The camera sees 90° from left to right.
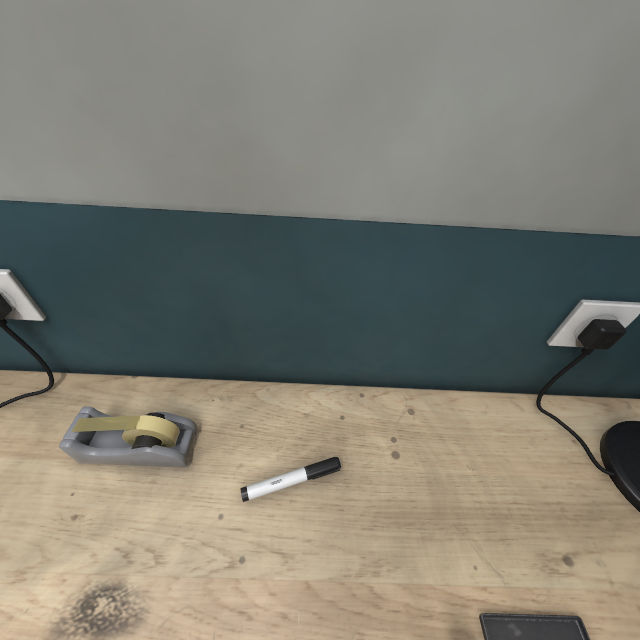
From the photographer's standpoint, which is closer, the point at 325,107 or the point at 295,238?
the point at 325,107

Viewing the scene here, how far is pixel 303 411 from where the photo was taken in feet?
1.68

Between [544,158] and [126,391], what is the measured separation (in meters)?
0.63

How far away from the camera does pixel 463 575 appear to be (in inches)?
14.64

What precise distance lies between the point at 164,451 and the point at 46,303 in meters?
0.26

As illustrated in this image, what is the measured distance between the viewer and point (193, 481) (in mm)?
429

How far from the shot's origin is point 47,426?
47.2cm

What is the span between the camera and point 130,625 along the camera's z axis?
0.33m

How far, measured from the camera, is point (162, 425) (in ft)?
1.36

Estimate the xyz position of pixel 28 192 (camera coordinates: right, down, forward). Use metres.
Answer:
(-0.300, -0.131, 0.330)

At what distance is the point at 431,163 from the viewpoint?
303mm

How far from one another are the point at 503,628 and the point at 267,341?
42.6cm

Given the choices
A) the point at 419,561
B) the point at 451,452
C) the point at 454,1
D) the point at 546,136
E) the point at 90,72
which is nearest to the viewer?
the point at 454,1

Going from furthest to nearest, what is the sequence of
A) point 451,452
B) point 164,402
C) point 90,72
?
point 164,402, point 451,452, point 90,72

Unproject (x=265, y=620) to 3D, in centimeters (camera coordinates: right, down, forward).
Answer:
(-5.7, 31.6, 33.6)

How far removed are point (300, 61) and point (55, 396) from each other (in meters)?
0.58

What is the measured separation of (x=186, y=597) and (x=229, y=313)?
324 millimetres

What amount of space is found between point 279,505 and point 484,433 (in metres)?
0.33

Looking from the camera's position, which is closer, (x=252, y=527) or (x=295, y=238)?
(x=295, y=238)

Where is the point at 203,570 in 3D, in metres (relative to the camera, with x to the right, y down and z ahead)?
(-0.132, 0.284, 0.363)

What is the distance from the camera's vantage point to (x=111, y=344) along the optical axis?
49.3 cm

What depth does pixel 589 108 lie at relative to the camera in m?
0.27

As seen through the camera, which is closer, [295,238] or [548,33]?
[548,33]
